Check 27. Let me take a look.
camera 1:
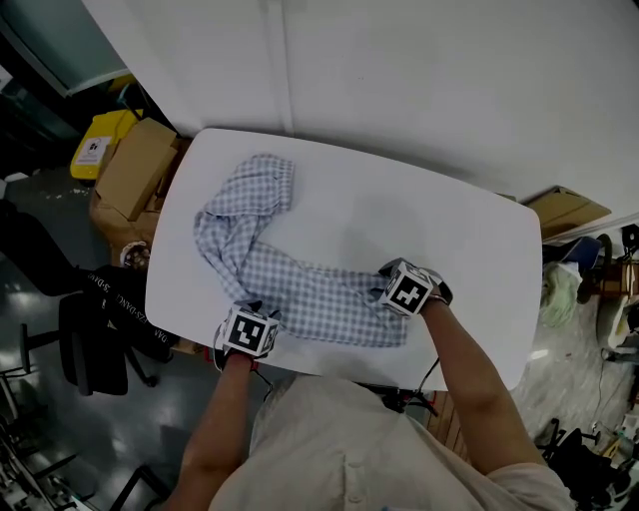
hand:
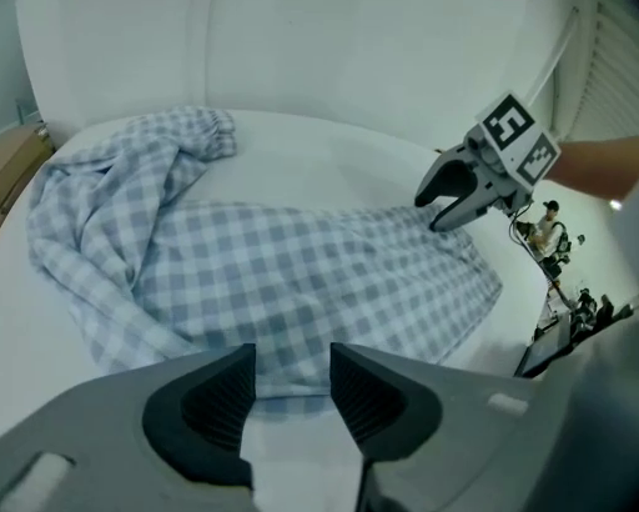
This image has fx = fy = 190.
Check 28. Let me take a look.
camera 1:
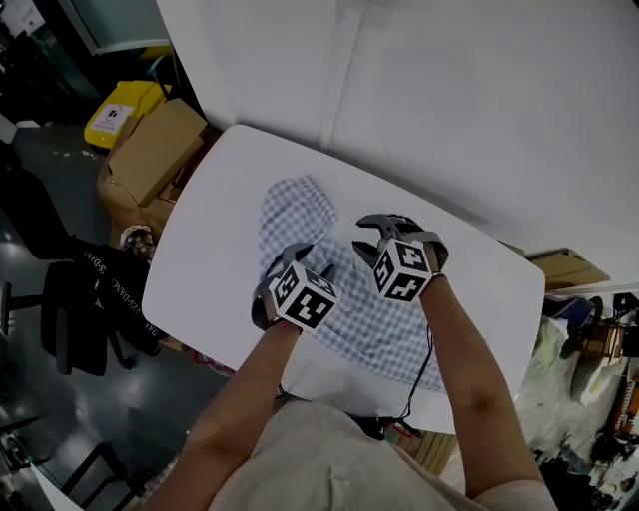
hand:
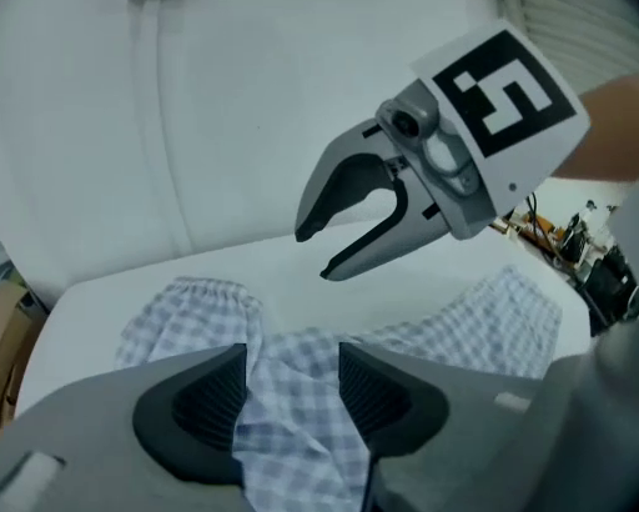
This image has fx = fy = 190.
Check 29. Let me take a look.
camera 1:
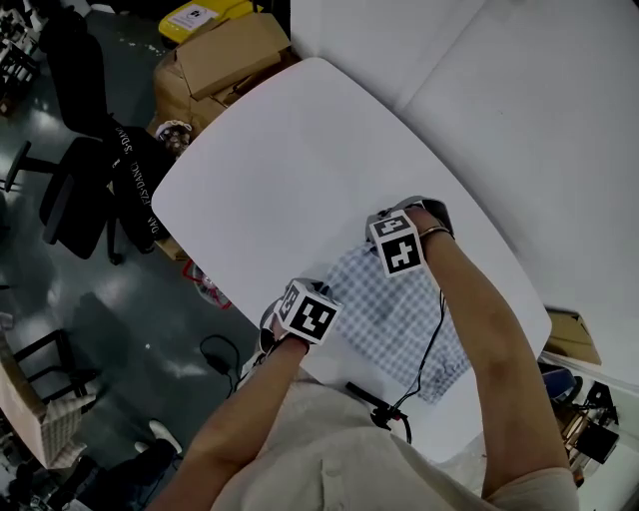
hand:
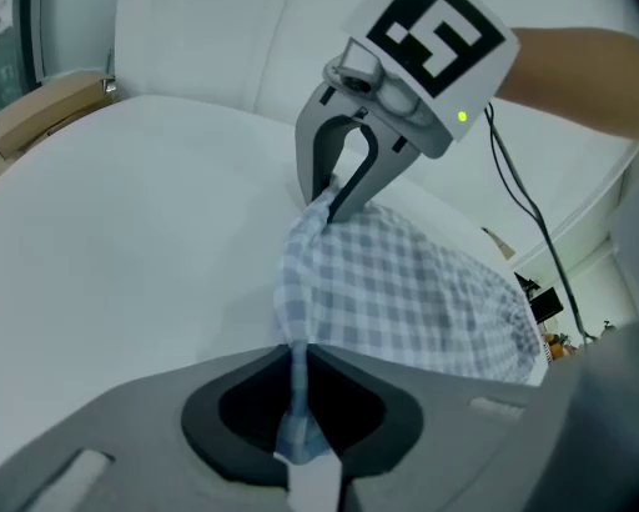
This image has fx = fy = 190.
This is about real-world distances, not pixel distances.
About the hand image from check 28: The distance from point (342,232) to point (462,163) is 330 mm.
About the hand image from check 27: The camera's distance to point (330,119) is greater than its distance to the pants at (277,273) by 337 mm.
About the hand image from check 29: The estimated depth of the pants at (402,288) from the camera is 175 mm.
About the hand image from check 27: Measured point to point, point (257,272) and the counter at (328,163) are 223 mm apart.
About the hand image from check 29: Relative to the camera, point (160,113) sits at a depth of 221 mm.
